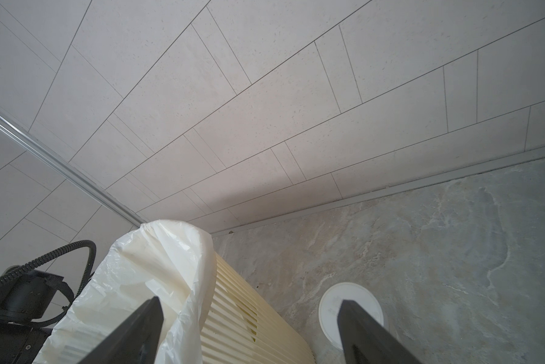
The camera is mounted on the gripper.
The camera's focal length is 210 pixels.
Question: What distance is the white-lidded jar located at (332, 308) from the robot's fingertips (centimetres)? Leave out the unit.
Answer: 17.3

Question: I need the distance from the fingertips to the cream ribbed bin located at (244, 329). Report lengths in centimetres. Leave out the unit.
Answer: 13.8

